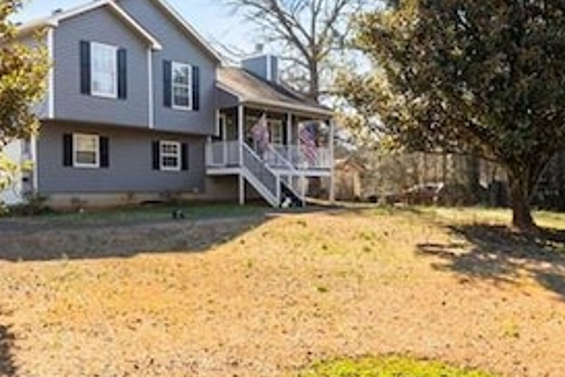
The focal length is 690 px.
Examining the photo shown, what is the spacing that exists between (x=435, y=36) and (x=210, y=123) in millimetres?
12831

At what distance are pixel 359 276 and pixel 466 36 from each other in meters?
5.74

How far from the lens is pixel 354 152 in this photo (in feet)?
136

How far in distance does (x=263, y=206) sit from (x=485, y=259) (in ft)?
38.2

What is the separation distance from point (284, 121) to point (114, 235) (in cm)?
1678

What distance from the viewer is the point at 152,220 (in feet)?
54.8

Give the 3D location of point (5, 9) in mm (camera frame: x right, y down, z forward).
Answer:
(-3346, -2158, 8077)

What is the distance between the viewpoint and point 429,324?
8.07m

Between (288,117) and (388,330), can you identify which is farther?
(288,117)

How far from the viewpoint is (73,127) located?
68.5 ft

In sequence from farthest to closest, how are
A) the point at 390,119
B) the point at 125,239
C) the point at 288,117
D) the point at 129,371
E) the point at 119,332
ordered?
the point at 288,117
the point at 390,119
the point at 125,239
the point at 119,332
the point at 129,371

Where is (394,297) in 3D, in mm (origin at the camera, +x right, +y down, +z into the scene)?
(1464, 1419, 9423)

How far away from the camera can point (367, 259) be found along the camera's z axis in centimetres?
1209

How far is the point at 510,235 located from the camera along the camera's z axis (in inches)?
615

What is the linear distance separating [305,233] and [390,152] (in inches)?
127

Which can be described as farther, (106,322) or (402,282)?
(402,282)

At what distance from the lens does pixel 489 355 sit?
6.90 m

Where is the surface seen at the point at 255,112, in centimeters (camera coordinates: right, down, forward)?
(-111, -306, 2766)

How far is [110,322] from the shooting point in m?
7.58

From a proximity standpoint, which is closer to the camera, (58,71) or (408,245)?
(408,245)

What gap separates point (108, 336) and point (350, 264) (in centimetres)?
540

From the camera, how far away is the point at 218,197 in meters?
26.0

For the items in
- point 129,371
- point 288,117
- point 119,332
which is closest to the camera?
point 129,371
